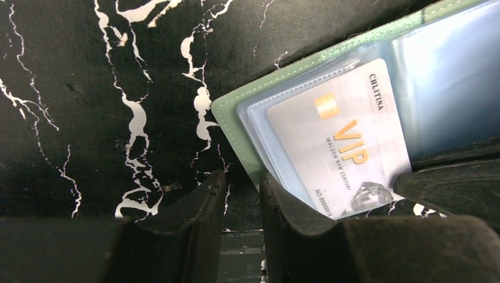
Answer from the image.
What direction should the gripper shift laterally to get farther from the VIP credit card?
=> left
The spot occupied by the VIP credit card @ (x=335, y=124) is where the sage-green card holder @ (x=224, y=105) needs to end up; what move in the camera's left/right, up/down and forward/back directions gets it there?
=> 2.1 inches right, 0.4 inches down, 0.3 inches back
